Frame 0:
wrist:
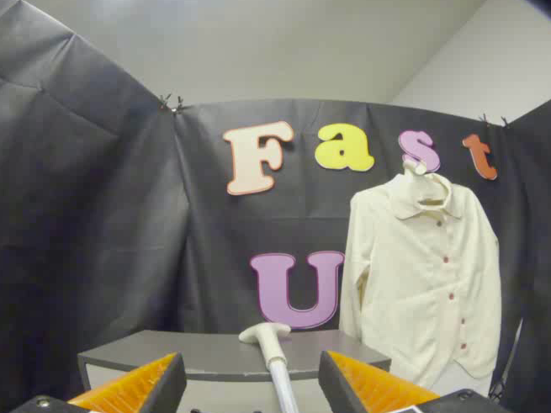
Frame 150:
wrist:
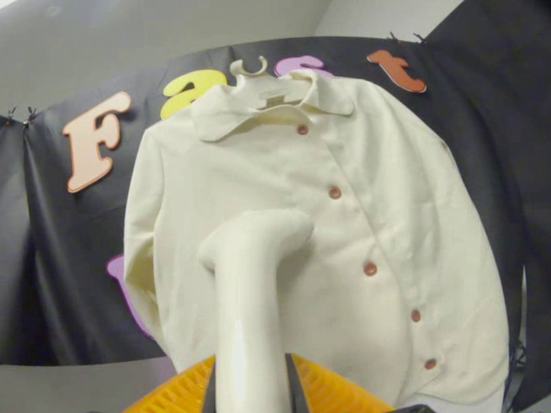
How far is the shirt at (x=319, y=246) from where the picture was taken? 0.275 m.
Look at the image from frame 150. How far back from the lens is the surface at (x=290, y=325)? 0.236 m.
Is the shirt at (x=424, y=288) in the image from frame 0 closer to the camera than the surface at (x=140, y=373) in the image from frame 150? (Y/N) N.
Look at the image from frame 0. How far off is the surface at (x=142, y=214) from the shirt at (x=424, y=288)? 0.762 m.
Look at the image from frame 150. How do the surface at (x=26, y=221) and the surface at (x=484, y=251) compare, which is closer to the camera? The surface at (x=484, y=251).
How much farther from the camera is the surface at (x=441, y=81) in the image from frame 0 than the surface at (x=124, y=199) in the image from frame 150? 1.220 m.
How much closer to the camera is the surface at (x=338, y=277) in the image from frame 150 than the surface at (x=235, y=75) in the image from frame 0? 1.917 m.
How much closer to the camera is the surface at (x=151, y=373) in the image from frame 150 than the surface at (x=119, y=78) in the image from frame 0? 0.428 m.
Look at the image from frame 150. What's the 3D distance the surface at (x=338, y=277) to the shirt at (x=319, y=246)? 0.041 m.
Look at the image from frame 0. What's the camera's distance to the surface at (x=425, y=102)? 2.131 m.
